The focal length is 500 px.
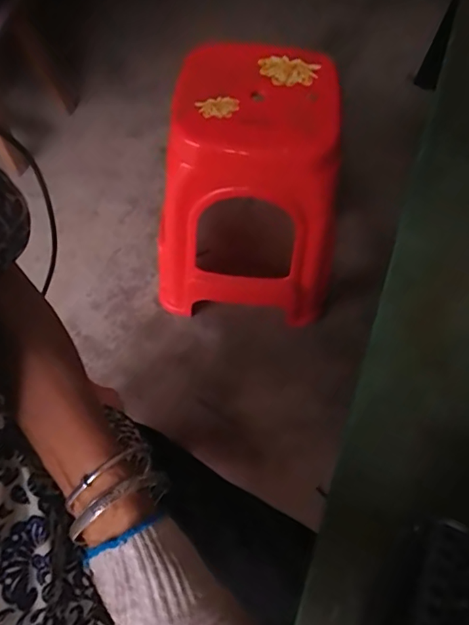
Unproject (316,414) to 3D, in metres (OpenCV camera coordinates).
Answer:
(0.166, 0.205, 1.009)

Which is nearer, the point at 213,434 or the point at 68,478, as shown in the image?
the point at 68,478

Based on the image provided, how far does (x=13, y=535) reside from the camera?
347 millimetres

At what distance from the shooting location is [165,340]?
3.751ft

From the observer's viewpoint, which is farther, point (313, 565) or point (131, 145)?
point (131, 145)

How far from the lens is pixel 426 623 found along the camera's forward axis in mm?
296

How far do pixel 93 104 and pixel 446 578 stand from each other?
1.663 metres

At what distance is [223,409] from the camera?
3.490 ft

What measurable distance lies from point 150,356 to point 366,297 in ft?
1.764

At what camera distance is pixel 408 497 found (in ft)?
1.382

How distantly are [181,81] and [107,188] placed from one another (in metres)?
0.578

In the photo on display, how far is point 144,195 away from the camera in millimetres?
1378

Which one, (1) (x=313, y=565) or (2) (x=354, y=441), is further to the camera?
(2) (x=354, y=441)

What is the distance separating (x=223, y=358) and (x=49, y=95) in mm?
1000

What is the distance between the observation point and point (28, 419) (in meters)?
0.326

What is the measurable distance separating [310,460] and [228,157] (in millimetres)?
597

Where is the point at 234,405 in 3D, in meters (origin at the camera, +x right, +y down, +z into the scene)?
(0.001, 0.195, 1.059)

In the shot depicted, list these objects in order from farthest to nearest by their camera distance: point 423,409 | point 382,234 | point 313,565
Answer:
point 382,234 > point 423,409 > point 313,565

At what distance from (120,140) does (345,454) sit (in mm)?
1340

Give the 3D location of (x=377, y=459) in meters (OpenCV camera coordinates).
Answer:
(0.126, 0.130, 0.444)

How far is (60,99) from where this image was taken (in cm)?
151.1

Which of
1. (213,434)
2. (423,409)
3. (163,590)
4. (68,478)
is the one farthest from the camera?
(213,434)

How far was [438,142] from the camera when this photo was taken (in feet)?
2.966
